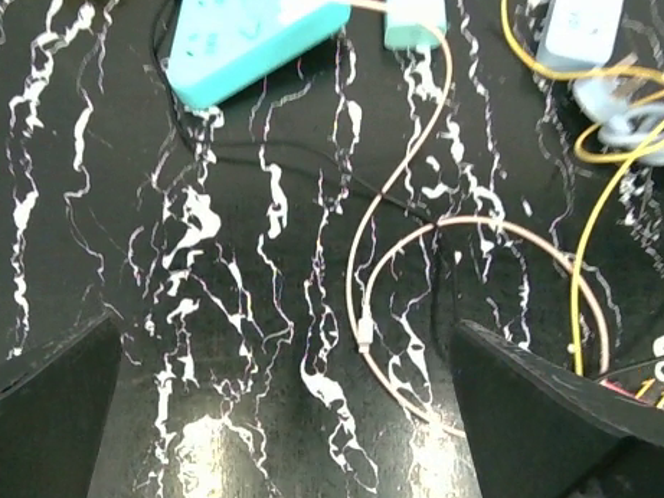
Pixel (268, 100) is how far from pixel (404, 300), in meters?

around 0.173 m

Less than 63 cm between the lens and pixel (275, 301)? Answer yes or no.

yes

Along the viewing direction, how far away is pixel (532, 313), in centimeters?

around 36.6 cm

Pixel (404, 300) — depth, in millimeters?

around 366 mm

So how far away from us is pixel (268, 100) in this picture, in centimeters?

around 40.6 cm

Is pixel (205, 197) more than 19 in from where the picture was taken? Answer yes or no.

no

